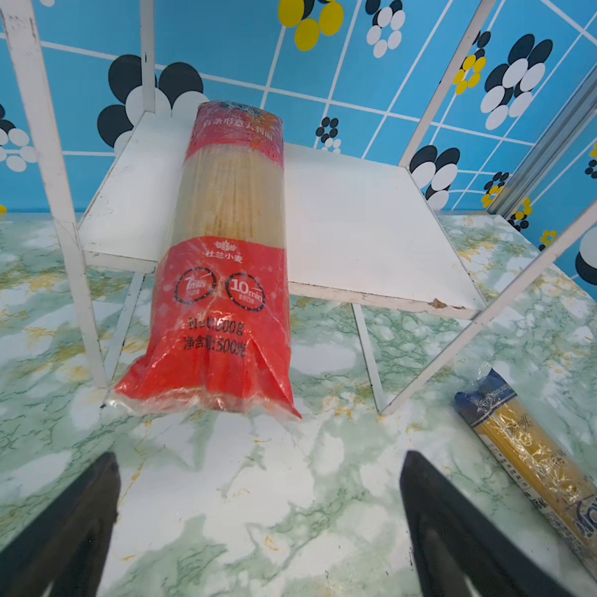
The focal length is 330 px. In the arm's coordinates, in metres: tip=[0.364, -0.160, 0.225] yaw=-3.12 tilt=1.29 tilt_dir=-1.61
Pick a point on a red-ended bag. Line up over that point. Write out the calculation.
Red-ended bag: pixel (216, 361)
Where the gripper would land: (194, 583)
Error right in the picture ≈ -0.012 m (as if seen from straight overhead; perspective puts the point's pixel right of the landing spot)
Error up in the picture ≈ 0.046 m
Picture right, in the arm's axes = (cos(yaw), sin(yaw)) = (cos(-3.12), sin(-3.12)) = (-1.000, -0.022)
Picture up, in the arm's axes = (-sin(yaw), cos(yaw)) = (0.022, -1.000)
Move = error right × picture right + error up × picture up = -0.012 × (-1.000, -0.022) + 0.046 × (0.022, -1.000) = (0.013, -0.046) m
Goal = tip + move = (0.364, -0.160) + (0.013, -0.046) = (0.377, -0.206) m
Length of the move = √(0.013² + (-0.046)²) = 0.048 m
Lined up before moving (within 0.02 m)? 0.048 ≥ 0.02, so no
